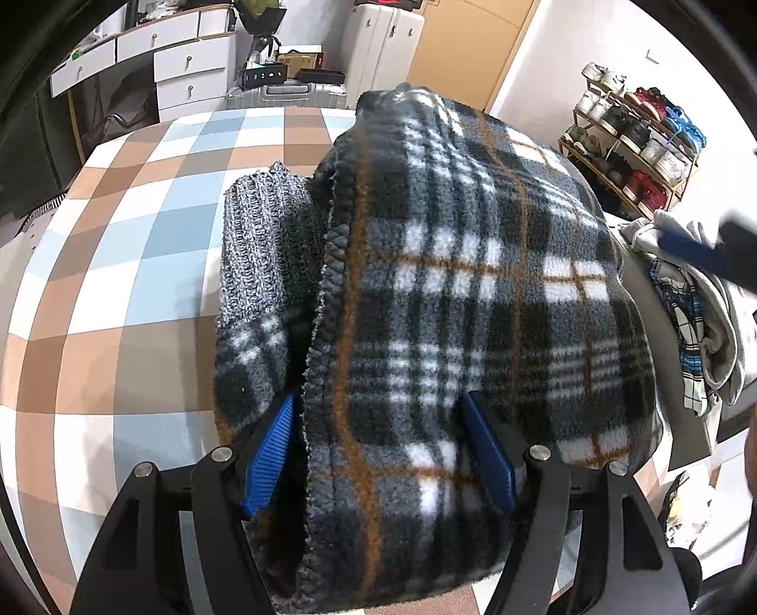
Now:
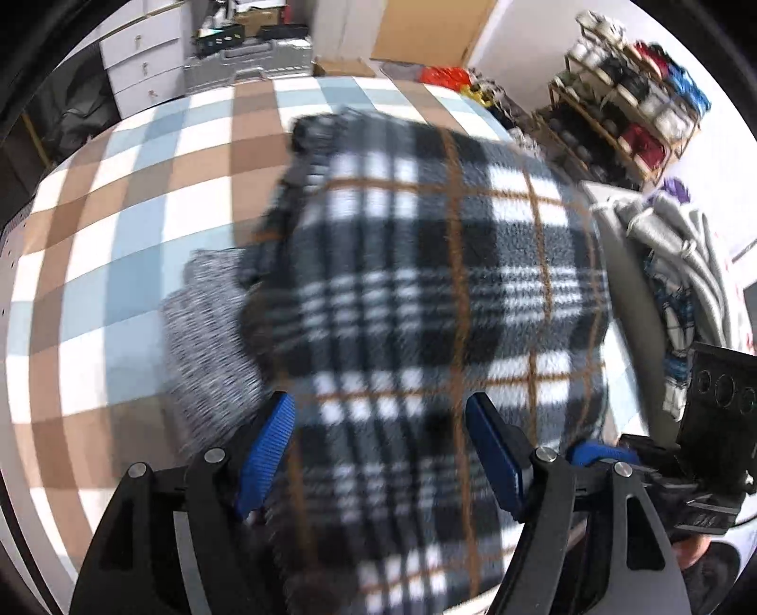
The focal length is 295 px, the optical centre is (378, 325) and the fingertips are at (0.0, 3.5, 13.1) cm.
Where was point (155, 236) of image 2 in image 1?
[211, 197]
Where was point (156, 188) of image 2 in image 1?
[214, 166]
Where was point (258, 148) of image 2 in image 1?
[309, 151]
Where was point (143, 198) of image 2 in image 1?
[199, 172]
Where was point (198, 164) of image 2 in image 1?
[256, 155]
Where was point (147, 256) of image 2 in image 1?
[201, 211]
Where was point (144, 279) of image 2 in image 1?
[194, 228]
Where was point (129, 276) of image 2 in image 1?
[180, 223]
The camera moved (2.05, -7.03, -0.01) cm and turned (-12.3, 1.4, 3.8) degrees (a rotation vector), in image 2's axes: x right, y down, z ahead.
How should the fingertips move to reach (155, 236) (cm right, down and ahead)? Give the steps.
In image 1: (211, 197)
Lens distortion: significant, but it mostly cancels in the depth
Without the rotation = (211, 197) rotated by (12.3, -1.4, -3.8) degrees = (168, 124)
Disparity in y = 124 - 236 = -112 px
Pixels from centre = 124 - 325 = -201 px
Depth = (focal length · move down - pixels from centre · move ahead) / disparity = (295 · (-7.03) - (-201) · (-0.01)) / (-112) = (-2073.85 - 2.01) / (-112) = -2075.86 / (-112) = 18.5 cm
Right of the camera ≈ -18.6 cm
Down from the camera ≈ -7.4 cm
From the fingertips = (right, down, depth) - fingertips = (-18.6, -7.4, 18.5) - (0.0, 3.5, 13.1) = (-18.6, -10.9, 5.4) cm
Between the fingers? no
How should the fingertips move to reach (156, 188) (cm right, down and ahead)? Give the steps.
In image 1: (214, 166)
Lens distortion: significant, but it mostly cancels in the depth
Without the rotation = (214, 166) rotated by (12.3, -1.4, -3.8) degrees = (163, 83)
Disparity in y = 83 - 188 = -105 px
Pixels from centre = 83 - 325 = -242 px
Depth = (focal length · move down - pixels from centre · move ahead) / disparity = (295 · (-7.03) - (-242) · (-0.01)) / (-105) = (-2073.85 - 2.42) / (-105) = -2076.27 / (-105) = 19.8 cm
Right of the camera ≈ -21.2 cm
Down from the camera ≈ -13.1 cm
From the fingertips = (right, down, depth) - fingertips = (-21.2, -13.1, 19.8) - (0.0, 3.5, 13.1) = (-21.2, -16.6, 6.7) cm
Between the fingers? no
